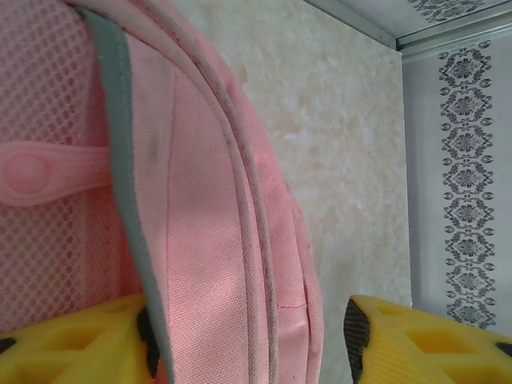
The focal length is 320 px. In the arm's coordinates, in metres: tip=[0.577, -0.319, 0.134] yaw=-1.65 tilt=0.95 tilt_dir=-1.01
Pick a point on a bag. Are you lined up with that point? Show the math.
Bag: pixel (209, 241)
Where the gripper would land, going straight down: (212, 298)
Gap right in the image ≈ -0.001 m
Gap up in the image ≈ 0.019 m
Image right, in the arm's axes = (cos(yaw), sin(yaw)) = (cos(-1.65), sin(-1.65)) = (-0.079, -0.997)
Image up, in the arm's axes = (-sin(yaw), cos(yaw)) = (0.997, -0.079)
Move = gap right × image right + gap up × image up = -0.001 × (-0.079, -0.997) + 0.019 × (0.997, -0.079) = (0.019, -0.001) m
New position = tip + move = (0.577, -0.319) + (0.019, -0.001) = (0.596, -0.320) m
Distance to move = √(0.019² + (-0.001)²) = 0.019 m
Lined up (within 0.02 m)? 0.019 < 0.02, so yes
